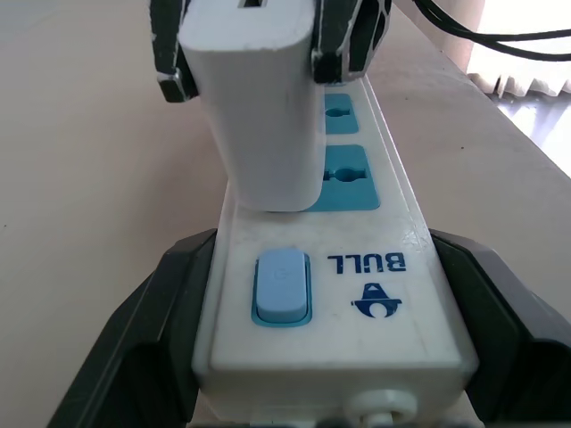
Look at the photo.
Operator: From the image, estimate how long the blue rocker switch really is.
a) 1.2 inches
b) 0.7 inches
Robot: b
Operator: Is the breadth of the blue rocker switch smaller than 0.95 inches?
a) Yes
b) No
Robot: a
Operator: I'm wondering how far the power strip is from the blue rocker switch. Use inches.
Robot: 0.5 inches
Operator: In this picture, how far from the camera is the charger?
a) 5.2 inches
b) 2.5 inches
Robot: b
